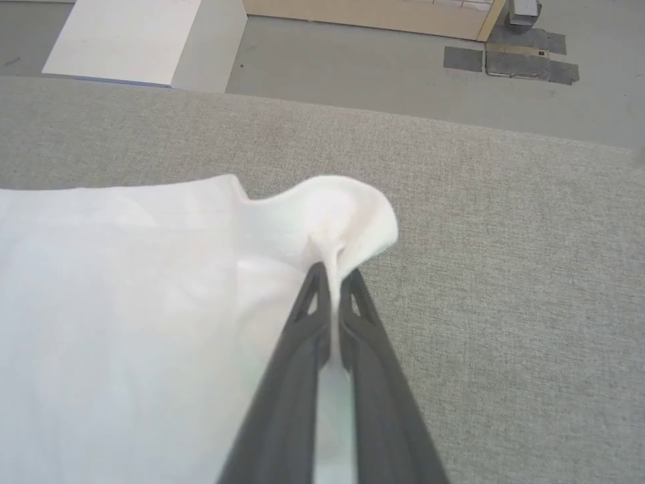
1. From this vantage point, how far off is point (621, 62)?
about 58.8cm
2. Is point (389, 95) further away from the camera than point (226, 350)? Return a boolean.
true
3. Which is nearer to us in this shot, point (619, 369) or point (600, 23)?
point (619, 369)
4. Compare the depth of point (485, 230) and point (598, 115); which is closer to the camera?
point (485, 230)
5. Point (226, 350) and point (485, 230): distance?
about 13.8cm
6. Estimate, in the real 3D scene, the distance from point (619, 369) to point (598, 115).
about 61.2cm
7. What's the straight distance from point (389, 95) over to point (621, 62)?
about 43.7cm
